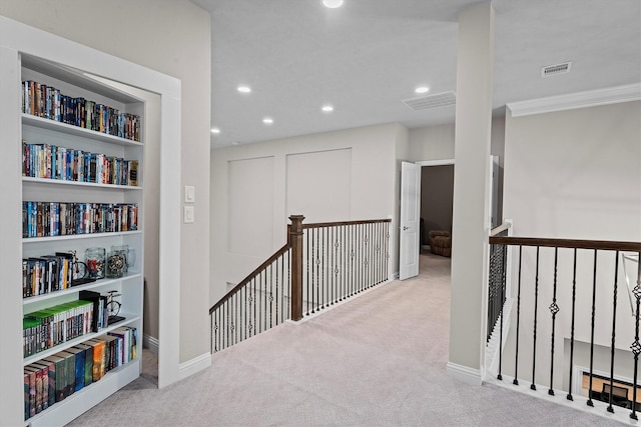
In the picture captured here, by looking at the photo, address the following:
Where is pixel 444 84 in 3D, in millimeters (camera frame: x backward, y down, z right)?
(-3750, -1459, 1397)

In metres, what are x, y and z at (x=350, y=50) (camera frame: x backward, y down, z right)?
(-2.99, -1.47, 0.27)

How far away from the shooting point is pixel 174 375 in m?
2.22

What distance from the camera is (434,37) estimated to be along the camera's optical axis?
2.73 meters

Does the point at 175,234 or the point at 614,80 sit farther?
the point at 614,80

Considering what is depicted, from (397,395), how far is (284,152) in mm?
5552

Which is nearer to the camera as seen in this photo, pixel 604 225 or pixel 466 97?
pixel 466 97

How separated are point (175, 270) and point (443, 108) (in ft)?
13.3

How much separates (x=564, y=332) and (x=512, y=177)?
2191 millimetres

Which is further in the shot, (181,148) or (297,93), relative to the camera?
(297,93)

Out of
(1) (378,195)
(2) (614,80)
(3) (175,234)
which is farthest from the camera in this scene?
(1) (378,195)

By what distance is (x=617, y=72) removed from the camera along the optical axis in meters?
3.43

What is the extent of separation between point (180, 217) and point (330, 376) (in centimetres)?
154

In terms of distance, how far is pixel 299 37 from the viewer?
276 cm

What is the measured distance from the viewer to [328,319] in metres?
3.58

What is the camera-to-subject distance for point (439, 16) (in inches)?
95.9

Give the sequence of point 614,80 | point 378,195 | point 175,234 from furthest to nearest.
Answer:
point 378,195 > point 614,80 > point 175,234

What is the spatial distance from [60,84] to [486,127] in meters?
2.57

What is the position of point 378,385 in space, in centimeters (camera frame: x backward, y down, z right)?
(-229, 119, 40)

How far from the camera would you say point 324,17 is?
2469 mm

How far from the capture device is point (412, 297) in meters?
4.50

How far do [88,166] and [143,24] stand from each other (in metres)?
0.93

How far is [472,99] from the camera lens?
7.59 feet
